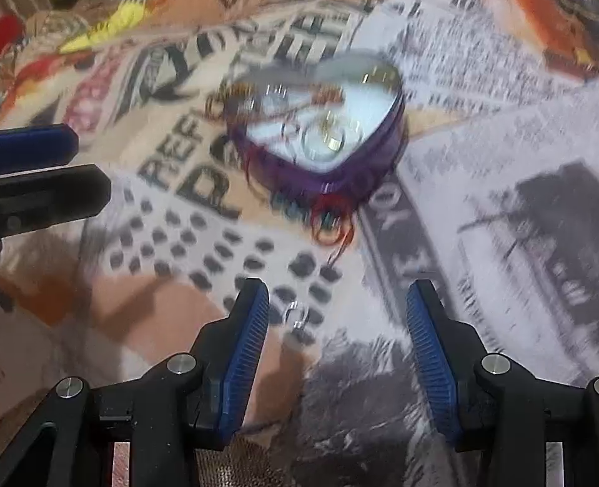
The spot at pixel 455,62 vs the spot at pixel 51,327: is the first one nearer the camera? Answer yes or no.
Answer:
no
depth from camera for the blanket at 563,182
(in cm)
Answer:
17.1
What's the camera's distance to the spot at pixel 167,381? (in cm)
Answer:
7.4
Estimate the real-world distance between the spot at pixel 167,381 and the blanket at 563,182. (in cm)
Answer:
20.4
Can you tell how far the spot at pixel 463,249 is from the camera? (in cm)
Answer:
16.4
Please report the distance between the lens and the spot at pixel 534,244. (in cm)
Answer:
15.7
Checking: how far is the spot at pixel 463,249 from the spot at pixel 534,244? (in cm)
Answer:
3.6
How far would I have to move to get from the spot at pixel 55,350 to the spot at pixel 455,62 in a straight line? (in cm)
Answer:
29.3
